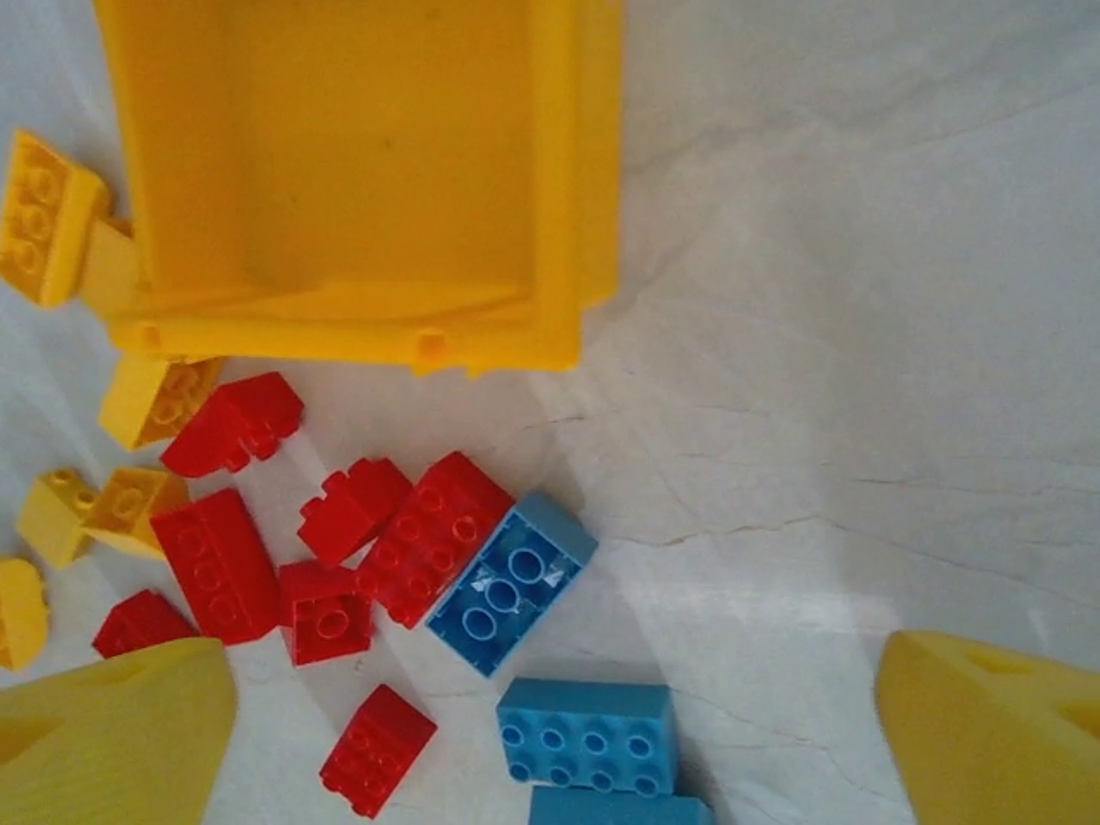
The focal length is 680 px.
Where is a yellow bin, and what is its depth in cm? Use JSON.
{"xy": [576, 172], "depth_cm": 14.1}
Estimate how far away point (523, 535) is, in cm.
23.2
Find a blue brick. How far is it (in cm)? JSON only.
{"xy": [511, 581], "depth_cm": 23.3}
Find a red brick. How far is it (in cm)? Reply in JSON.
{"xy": [430, 535], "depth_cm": 24.3}
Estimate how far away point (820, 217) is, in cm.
19.3
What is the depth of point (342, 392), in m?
0.264
